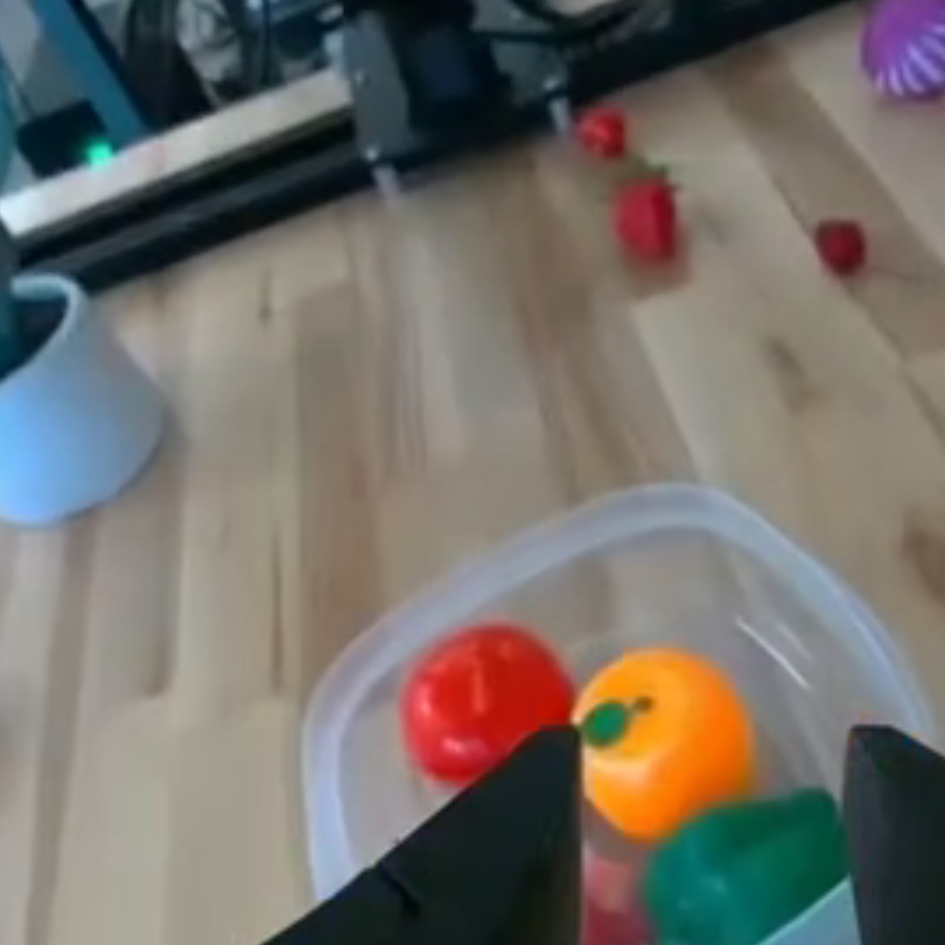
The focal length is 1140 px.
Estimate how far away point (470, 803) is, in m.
0.09
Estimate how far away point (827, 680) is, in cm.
36.4
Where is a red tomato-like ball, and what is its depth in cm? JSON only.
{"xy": [488, 684], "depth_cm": 34.1}
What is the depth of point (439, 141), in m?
0.64
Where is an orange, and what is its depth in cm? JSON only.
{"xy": [666, 722], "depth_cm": 30.8}
